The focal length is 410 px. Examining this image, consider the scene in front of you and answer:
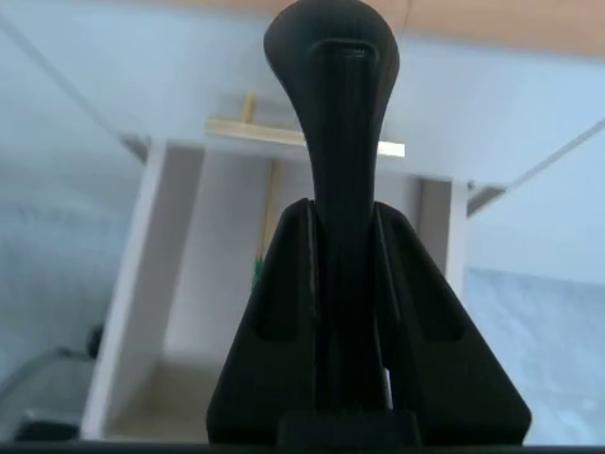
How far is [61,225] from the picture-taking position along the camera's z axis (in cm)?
96.0

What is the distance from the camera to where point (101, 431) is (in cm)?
41.1

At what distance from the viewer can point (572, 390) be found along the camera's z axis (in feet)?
2.825

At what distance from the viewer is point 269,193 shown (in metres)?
0.579

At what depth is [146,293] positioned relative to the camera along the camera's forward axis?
0.466m

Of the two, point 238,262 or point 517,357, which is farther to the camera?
point 517,357

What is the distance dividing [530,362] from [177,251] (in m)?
0.773

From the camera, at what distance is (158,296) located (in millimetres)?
501

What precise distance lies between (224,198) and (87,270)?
532 millimetres

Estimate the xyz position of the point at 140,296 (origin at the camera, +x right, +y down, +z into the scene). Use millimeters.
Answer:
(-176, 76, 453)

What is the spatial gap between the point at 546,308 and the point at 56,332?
1069 millimetres

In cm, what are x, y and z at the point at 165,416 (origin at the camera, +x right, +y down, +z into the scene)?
(-17.0, 23.7, 51.6)

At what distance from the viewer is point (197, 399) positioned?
0.540 metres

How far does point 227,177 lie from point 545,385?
2.601 ft

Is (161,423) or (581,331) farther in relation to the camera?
(581,331)

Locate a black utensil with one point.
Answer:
(333,76)

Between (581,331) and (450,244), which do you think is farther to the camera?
(581,331)

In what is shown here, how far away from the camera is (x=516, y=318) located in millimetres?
883
